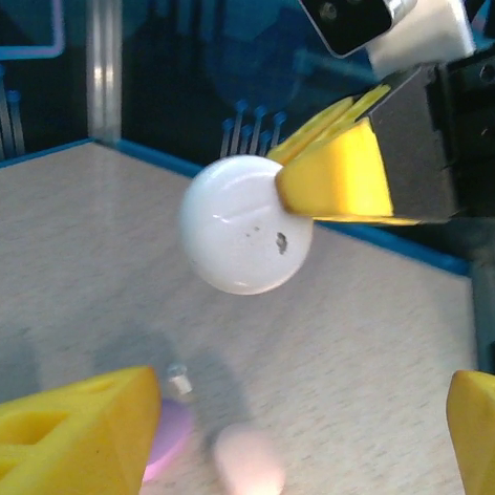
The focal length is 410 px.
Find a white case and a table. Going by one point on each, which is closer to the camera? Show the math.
White case: at (245, 226), depth ≈ 13.6 cm
Table: at (67, 264), depth ≈ 45.3 cm
Comparison: 13.6 < 45.3
Closer to the camera: white case
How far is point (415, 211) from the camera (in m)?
0.152
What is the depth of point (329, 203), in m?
0.140
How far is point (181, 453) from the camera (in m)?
0.304
